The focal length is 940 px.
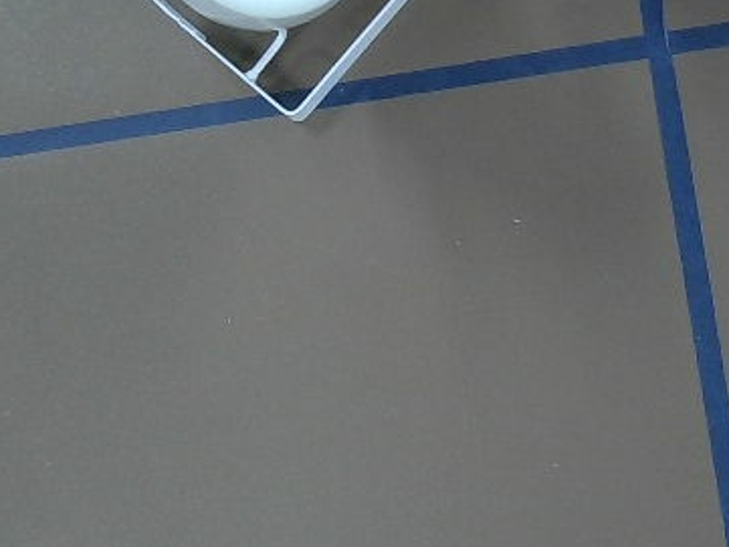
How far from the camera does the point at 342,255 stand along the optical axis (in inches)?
15.46

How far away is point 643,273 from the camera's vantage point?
37.6 cm

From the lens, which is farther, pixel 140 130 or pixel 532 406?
pixel 140 130

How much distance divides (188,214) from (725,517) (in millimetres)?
250

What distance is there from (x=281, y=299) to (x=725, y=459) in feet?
0.622

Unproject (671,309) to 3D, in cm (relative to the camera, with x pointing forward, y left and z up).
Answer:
(37.4, -12.3, -1.5)

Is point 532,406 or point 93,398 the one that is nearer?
point 532,406

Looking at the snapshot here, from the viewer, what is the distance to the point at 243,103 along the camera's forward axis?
0.399 m

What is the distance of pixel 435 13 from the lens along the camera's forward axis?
15.33 inches

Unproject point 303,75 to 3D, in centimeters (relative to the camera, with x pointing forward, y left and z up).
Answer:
(39.6, 2.6, 8.4)

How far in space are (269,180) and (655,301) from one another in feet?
0.546

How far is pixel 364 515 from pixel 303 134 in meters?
0.160

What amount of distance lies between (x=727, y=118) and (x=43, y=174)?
28.9 cm

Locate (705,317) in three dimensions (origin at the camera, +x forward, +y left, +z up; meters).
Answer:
(0.372, -0.136, -0.018)

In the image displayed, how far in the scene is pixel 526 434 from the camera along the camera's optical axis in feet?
1.250

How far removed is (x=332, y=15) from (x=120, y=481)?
21.6 cm

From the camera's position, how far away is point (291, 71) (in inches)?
15.61

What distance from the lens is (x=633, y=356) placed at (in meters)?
0.376

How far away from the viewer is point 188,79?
15.88 inches

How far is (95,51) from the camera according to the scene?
1.342ft
